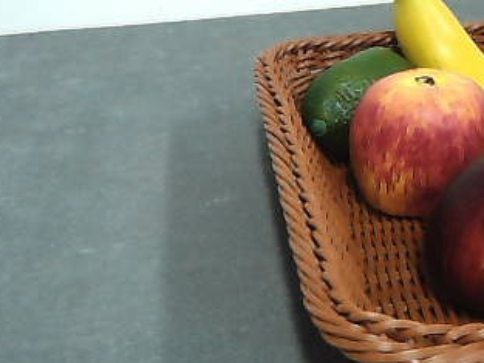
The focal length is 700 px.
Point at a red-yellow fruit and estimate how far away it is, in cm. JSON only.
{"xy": [424, 121], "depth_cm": 32.0}
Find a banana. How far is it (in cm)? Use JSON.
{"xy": [433, 40], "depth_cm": 39.4}
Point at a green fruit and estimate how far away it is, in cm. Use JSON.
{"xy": [334, 91], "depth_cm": 38.7}
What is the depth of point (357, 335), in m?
0.212
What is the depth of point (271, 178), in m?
0.422
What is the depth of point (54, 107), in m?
0.532
